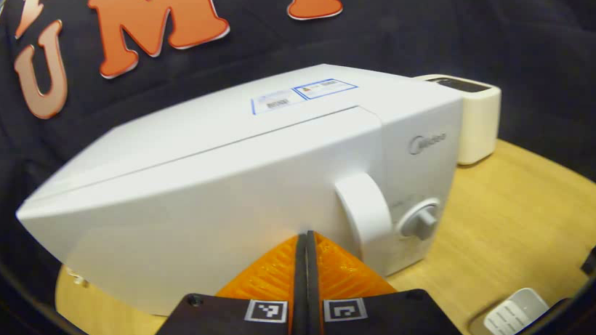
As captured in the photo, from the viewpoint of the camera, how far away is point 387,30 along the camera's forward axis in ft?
1.65

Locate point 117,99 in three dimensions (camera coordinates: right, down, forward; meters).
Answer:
(-0.468, -0.175, 0.441)

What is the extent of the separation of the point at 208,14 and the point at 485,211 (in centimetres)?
69.8

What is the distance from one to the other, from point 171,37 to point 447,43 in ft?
2.53

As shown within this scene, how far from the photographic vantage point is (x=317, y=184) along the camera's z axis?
119 millimetres

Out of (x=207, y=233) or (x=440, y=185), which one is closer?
(x=207, y=233)

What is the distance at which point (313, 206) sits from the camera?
12.6 cm

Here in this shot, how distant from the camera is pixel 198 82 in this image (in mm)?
486

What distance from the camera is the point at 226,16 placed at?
41.1 centimetres

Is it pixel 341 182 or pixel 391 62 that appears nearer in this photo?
pixel 341 182

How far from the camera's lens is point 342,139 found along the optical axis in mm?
109

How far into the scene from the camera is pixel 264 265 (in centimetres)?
10.8

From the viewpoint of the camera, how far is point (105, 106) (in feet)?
1.43

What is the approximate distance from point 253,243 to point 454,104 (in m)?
0.16

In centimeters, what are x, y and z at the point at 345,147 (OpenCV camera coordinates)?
(2.3, -1.1, 11.1)

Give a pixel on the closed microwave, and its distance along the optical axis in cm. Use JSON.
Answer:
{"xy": [242, 175], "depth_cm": 10.5}

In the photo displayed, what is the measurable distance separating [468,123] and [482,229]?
0.635 ft
